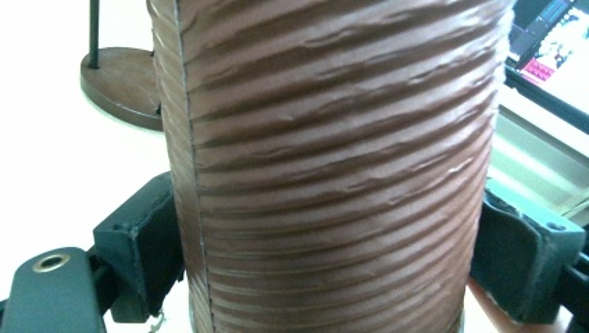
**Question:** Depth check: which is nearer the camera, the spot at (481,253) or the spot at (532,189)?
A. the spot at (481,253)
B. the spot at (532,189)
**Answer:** A. the spot at (481,253)

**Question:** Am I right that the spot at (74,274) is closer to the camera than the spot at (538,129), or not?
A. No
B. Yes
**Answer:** B. Yes

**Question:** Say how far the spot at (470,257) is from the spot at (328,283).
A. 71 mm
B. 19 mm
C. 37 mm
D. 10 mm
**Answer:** C. 37 mm

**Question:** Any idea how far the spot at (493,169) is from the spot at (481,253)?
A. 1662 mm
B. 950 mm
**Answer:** A. 1662 mm

